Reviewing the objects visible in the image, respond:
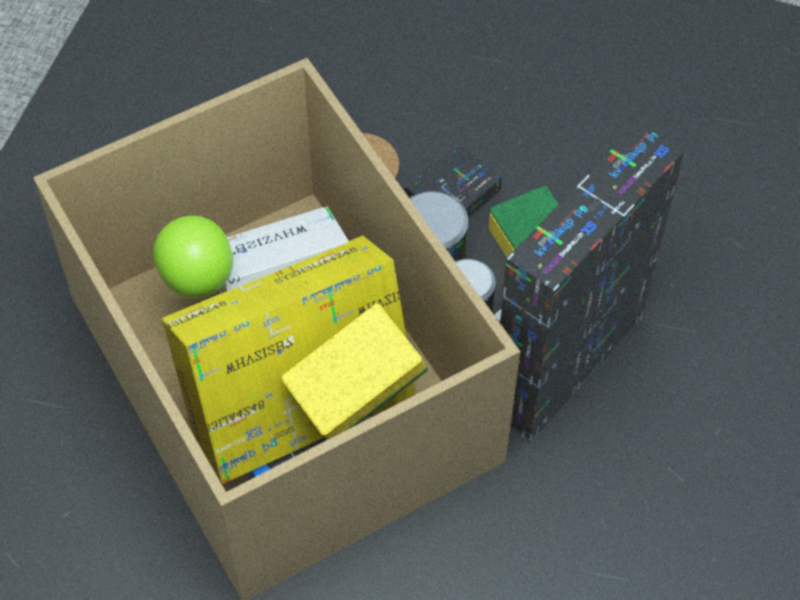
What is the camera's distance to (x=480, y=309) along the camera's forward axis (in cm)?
143.4

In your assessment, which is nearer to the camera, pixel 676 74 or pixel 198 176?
pixel 198 176

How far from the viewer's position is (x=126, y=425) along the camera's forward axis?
5.307 feet

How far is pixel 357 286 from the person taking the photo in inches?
58.12

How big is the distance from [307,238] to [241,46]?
396 mm

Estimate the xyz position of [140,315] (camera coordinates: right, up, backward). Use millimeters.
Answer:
(-278, -17, -1685)

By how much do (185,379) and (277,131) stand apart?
0.319 metres

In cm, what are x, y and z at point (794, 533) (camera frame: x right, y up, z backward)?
(39.0, -23.1, -155.5)

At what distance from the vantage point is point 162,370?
1.649m

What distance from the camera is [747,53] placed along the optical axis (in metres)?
1.888

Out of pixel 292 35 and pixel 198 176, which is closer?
pixel 198 176

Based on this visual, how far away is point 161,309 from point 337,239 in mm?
230

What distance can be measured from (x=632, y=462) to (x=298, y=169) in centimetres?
48.0

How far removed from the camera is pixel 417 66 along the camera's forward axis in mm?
1876

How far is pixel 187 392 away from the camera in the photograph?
1476 mm

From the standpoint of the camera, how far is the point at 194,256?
4.923 ft

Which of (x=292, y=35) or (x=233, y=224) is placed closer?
(x=233, y=224)
